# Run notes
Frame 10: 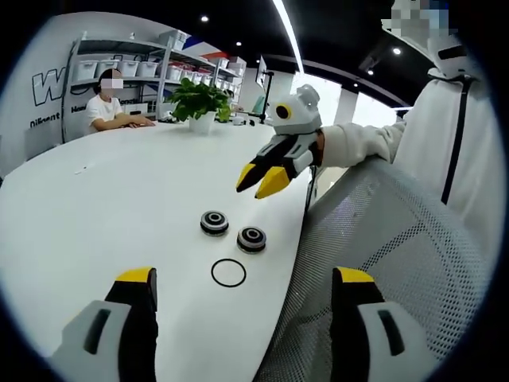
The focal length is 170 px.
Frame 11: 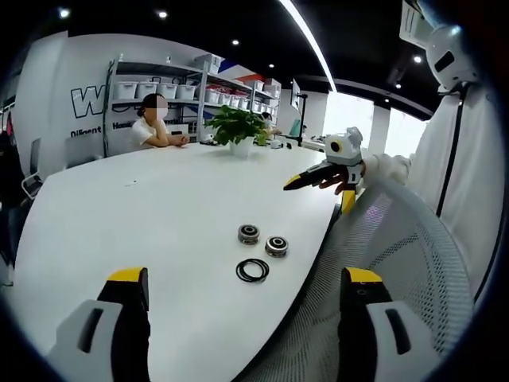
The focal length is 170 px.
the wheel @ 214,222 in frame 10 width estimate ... 4 centimeters
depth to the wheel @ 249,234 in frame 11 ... 31 centimeters
